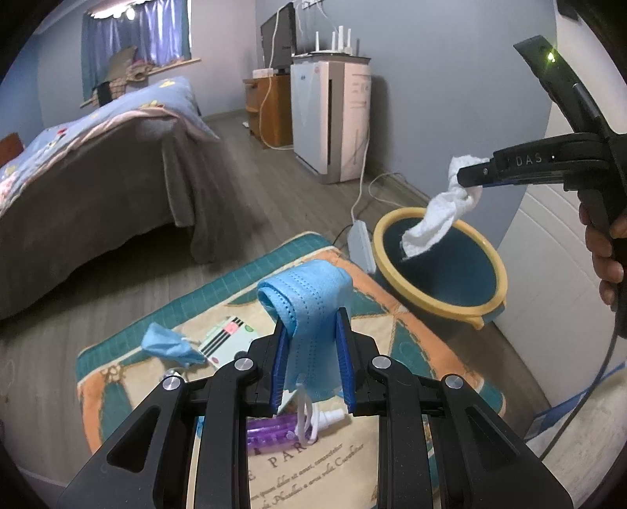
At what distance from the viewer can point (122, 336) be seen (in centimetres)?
26.4

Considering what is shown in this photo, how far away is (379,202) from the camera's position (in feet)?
3.122

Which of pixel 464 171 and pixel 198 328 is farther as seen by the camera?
pixel 198 328

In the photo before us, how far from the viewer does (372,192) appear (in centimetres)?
100.8

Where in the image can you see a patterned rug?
(118, 392)

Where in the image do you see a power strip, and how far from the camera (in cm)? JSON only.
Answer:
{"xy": [363, 247], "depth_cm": 65.6}

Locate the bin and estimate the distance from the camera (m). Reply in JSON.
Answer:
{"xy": [490, 309], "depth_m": 0.270}

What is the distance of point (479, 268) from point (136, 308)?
886 mm

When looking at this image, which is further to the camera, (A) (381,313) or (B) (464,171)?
(A) (381,313)

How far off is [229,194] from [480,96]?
41.31 inches

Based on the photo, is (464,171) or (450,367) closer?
(464,171)

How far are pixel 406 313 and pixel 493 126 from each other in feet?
2.063

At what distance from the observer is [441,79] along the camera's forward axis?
55.6cm

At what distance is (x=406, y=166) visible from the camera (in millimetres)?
900

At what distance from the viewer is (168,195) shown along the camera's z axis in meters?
0.536

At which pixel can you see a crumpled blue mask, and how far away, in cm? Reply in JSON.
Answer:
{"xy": [169, 345], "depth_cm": 24.2}

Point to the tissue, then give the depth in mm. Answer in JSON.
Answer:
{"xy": [439, 213], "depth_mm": 172}

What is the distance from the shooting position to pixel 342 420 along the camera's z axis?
21.8 centimetres

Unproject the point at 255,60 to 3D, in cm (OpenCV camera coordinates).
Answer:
(-71.7, -240.9, 212.3)

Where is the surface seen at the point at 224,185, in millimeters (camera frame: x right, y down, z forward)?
(-435, -355, 1077)

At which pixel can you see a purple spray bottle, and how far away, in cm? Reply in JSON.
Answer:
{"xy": [274, 433], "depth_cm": 18.8}

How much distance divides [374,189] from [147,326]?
998 millimetres

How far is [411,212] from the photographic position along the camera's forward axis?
43.8cm
